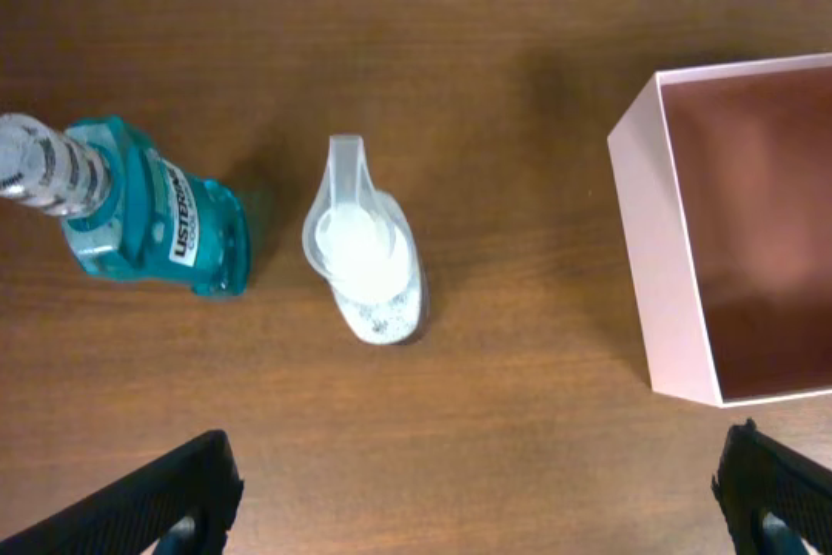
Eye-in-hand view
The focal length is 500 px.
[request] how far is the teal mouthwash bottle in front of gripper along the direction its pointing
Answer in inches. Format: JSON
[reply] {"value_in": 6.0}
